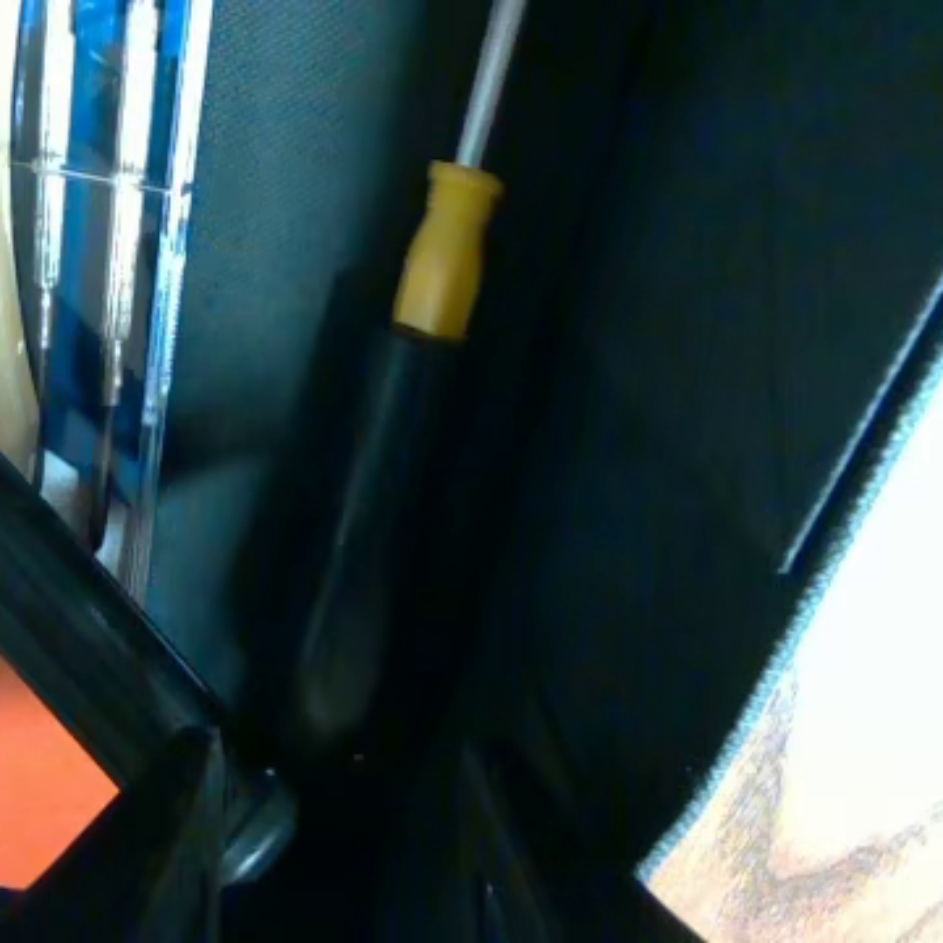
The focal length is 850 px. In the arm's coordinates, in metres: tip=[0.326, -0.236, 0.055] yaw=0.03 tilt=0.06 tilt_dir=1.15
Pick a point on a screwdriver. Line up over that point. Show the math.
Screwdriver: pixel (347, 580)
Going straight down, the gripper lands at: (337, 598)
Gap right in the image ≈ 0.001 m
Gap up in the image ≈ 0.002 m
Image right, in the arm's axes = (cos(yaw), sin(yaw)) = (cos(0.03), sin(0.03)) = (1.000, 0.030)
Image up, in the arm's axes = (-sin(yaw), cos(yaw)) = (-0.030, 1.000)
Move = gap right × image right + gap up × image up = 0.001 × (1.000, 0.030) + 0.002 × (-0.030, 1.000) = (0.001, 0.002) m
Goal = tip + move = (0.326, -0.236) + (0.001, 0.002) = (0.327, -0.234) m
Distance to move = √(0.001² + 0.002²) = 0.002 m
Already lined up (within 0.02 m)? 0.002 < 0.02, so yes
